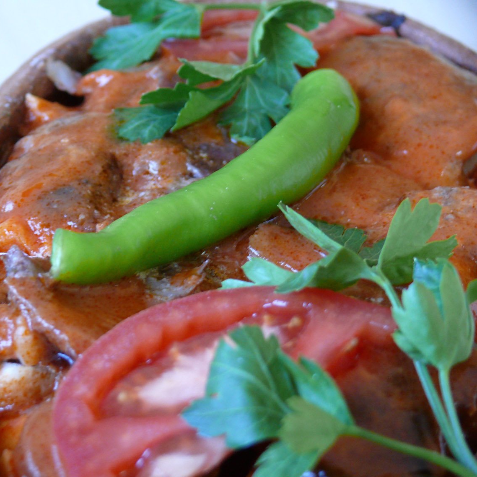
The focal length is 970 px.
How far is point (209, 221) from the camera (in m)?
0.225
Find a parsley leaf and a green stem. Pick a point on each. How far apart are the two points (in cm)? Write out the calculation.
Parsley leaf: at (357, 255), depth ≈ 19.2 cm
Green stem: at (437, 408), depth ≈ 17.3 cm
Difference across the image ≈ 2.9 cm
Depth difference = 19.2 - 17.3 = 1.9 cm
Total distance = sqrt(difference across the image^2 + depth difference^2) = sqrt(2.9^2 + 1.9^2) = 3.5 cm
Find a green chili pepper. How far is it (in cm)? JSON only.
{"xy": [222, 190], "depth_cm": 22.9}
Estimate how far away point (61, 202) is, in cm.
23.5
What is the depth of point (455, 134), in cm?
25.6
